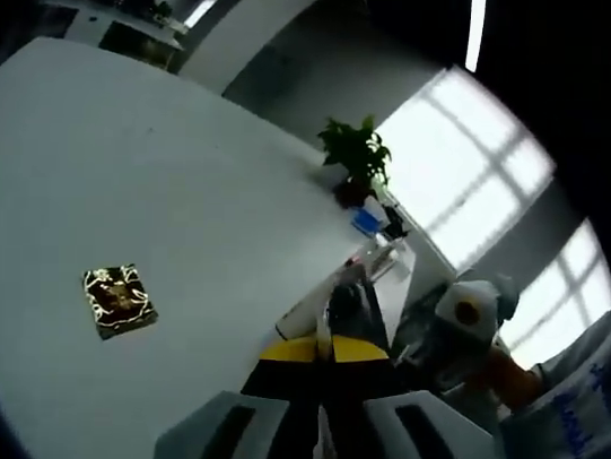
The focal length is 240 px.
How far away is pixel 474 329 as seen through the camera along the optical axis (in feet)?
0.579

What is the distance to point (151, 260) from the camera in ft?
0.713

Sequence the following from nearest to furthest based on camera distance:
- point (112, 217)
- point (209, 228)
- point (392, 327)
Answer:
point (112, 217), point (209, 228), point (392, 327)

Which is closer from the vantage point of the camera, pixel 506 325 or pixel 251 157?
pixel 251 157

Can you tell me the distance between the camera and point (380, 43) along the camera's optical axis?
2.180m

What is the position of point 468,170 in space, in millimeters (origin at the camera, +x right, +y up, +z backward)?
(1653, 620, -1989)

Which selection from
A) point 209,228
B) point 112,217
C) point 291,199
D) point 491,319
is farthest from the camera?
point 291,199

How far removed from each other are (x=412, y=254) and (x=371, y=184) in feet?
2.904

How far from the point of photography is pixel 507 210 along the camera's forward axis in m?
1.804

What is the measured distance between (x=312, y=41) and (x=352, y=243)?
3.066 metres

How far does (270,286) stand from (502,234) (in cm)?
255.0

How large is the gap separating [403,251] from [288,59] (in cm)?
282.2

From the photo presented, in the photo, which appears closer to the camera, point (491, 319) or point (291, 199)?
point (491, 319)

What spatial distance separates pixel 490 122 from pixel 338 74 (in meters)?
1.843

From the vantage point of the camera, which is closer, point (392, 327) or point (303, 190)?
point (392, 327)

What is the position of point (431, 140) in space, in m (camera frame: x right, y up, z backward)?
(1.308, 0.936, -2.131)

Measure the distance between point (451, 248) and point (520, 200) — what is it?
0.967 m

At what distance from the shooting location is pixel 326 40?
2.401m

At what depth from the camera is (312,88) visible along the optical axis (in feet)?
8.362

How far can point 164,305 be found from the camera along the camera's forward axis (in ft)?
0.637

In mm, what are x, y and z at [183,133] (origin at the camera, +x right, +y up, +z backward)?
(-275, 214, -457)

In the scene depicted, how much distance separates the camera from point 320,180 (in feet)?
3.598

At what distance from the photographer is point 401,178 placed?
2301mm
